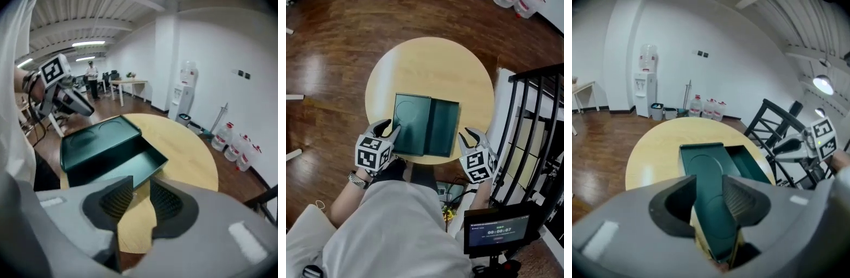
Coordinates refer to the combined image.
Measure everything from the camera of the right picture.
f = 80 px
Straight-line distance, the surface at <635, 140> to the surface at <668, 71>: 131 centimeters.
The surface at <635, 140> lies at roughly 88 centimeters from the camera.
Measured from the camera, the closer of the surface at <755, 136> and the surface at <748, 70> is the surface at <755, 136>.
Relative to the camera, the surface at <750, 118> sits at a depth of 251 centimeters.
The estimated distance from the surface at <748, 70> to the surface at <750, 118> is 143 centimeters.
